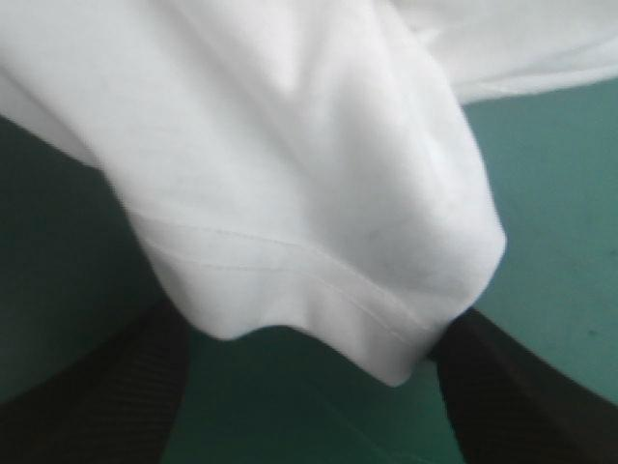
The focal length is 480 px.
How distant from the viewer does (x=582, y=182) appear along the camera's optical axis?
0.11 m

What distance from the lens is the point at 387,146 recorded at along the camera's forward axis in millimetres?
96

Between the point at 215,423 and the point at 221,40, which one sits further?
the point at 215,423

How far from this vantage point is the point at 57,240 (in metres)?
0.11

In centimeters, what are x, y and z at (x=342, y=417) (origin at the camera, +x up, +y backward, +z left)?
(-5.4, -12.6, -0.9)

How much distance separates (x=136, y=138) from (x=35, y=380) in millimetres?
68

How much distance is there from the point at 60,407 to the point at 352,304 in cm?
6.3

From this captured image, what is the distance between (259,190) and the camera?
103 millimetres

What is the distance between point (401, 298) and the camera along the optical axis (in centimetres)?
11.3

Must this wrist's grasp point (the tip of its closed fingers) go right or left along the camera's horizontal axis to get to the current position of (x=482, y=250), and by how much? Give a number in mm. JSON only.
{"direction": "right", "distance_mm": 38}

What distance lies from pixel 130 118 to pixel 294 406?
0.267ft

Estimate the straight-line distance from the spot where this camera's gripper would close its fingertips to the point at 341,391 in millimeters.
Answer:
17

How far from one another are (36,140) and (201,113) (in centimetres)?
3.6

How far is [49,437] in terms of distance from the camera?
64 mm

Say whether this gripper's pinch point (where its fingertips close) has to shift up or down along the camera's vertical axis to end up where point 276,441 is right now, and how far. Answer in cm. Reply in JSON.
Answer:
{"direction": "down", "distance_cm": 2.9}

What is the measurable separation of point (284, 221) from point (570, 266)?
0.228 feet

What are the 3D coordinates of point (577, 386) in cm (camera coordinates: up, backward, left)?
(-3.0, -8.3, -4.6)

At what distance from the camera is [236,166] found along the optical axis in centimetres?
10.0

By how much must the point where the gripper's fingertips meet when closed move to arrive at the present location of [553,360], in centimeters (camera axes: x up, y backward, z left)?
(-0.7, -0.2, -6.2)

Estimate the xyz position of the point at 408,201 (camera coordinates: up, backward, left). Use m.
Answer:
(0.002, -0.101, -0.021)

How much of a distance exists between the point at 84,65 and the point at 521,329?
11.4 centimetres

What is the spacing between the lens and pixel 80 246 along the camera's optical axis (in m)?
0.11

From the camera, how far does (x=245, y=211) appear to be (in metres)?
0.10
